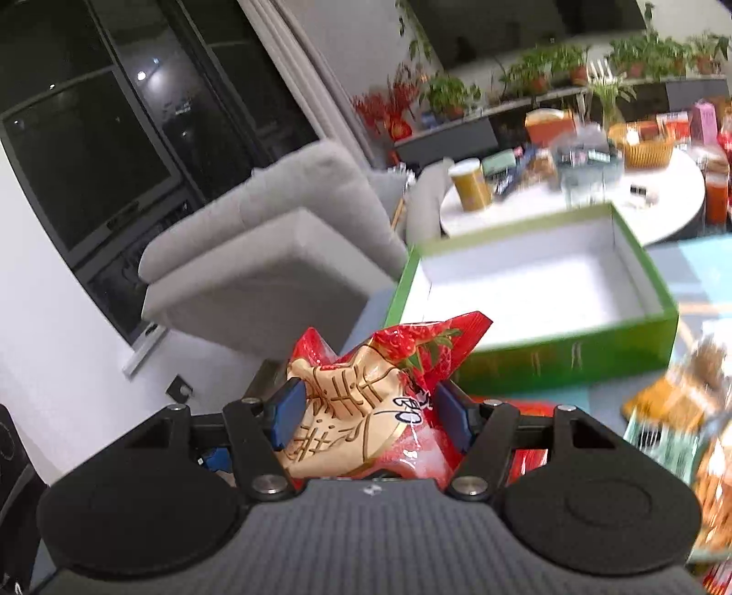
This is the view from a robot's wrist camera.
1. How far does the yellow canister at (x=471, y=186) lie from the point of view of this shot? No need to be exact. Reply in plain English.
Its depth is about 77 centimetres.
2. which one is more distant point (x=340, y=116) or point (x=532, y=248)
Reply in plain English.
Point (x=340, y=116), it's more distant.
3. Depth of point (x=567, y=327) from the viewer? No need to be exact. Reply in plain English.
31 centimetres, roughly.
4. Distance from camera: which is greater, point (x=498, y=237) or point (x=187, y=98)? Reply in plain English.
The farther one is point (x=187, y=98).
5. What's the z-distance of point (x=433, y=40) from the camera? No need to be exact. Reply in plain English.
That's 172 centimetres.
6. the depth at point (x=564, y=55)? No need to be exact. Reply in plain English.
Close to 143 centimetres.
